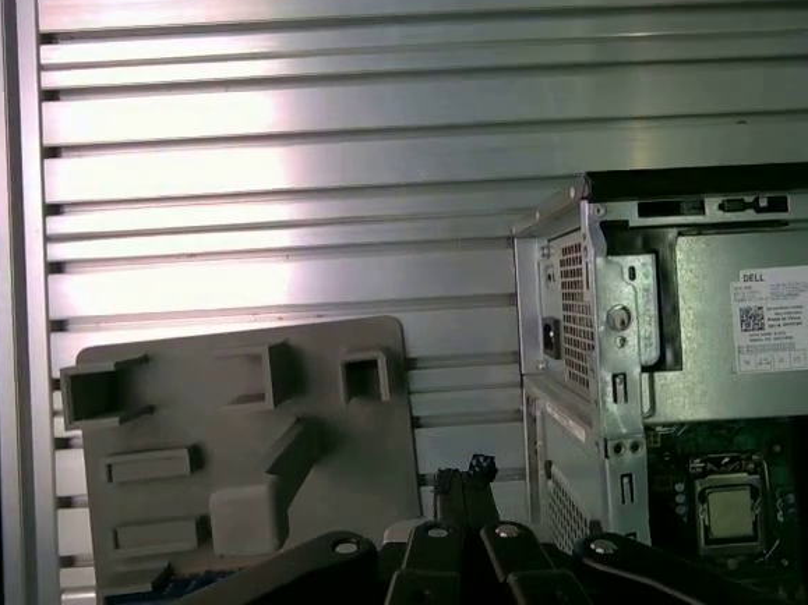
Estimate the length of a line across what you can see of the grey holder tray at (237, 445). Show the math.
Real size ≈ 21.8 cm
Edge pixels: (86, 473), (412, 437)
Apparent size = √((412 − 86)² + (473 − 437)²) = 328 px
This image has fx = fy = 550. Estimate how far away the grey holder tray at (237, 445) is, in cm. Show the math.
Distance = focal length × real size ÷ apparent size = 550 × 21.8 ÷ 328 = 36.6 cm
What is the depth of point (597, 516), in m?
0.220
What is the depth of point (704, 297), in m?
0.222
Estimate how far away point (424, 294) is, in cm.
37.8
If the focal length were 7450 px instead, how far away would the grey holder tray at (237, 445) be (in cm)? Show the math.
Distance = focal length × real size ÷ apparent size = 7450 × 21.8 ÷ 328 = 495.2 cm
